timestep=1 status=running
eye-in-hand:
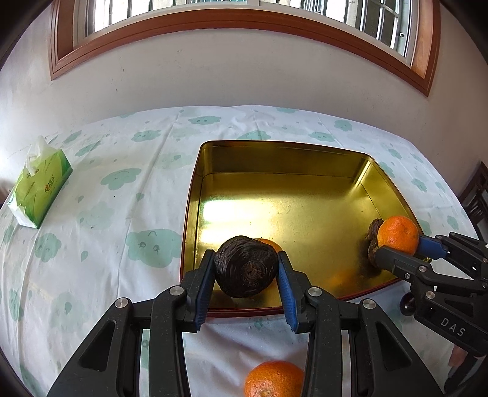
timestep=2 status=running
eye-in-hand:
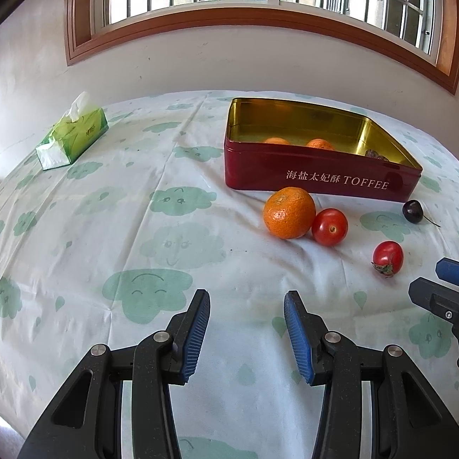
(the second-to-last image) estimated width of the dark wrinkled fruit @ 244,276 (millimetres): 37
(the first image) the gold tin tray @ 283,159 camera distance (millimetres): 229
